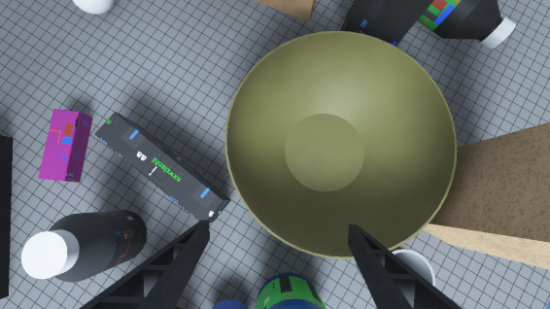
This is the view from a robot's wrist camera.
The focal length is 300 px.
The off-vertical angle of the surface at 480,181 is 0 degrees.
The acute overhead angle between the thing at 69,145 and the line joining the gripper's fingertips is 86 degrees.
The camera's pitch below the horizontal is 82 degrees.
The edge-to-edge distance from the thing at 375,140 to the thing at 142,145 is 0.018 m.
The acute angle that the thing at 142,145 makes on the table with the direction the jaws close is 37 degrees.
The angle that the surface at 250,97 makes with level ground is 66 degrees.
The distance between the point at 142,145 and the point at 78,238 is 0.087 m.
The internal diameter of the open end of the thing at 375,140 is 0.186 m.
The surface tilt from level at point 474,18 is 54 degrees.
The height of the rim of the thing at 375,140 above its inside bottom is 0.073 m.
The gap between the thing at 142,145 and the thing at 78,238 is 0.044 m.
